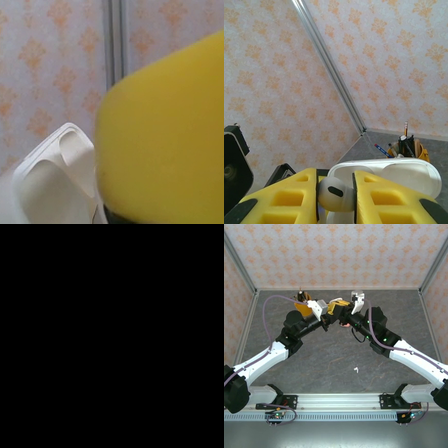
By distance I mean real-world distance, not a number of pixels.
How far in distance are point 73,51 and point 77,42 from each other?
0.021m

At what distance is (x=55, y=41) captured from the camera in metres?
0.724

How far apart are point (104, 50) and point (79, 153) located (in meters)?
0.753

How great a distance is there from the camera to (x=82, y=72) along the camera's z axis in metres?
0.793

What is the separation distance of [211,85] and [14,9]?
641mm

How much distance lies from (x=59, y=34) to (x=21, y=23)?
8.7cm

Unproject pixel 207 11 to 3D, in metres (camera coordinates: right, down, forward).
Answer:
(0.170, -0.178, 0.708)

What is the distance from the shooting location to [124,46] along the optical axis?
82.4cm

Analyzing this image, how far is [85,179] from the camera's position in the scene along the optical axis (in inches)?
3.45

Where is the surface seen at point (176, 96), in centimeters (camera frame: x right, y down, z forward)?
(0.7, -0.2, 4.4)

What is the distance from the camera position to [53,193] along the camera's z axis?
0.071m

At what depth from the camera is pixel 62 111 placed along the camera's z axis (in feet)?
2.523

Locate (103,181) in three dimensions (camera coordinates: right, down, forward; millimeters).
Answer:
(-1, 9, 51)

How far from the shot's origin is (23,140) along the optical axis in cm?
70.3

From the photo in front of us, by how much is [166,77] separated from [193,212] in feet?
0.050

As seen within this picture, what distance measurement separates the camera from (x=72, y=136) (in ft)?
0.319

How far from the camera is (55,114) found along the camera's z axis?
75.5 cm
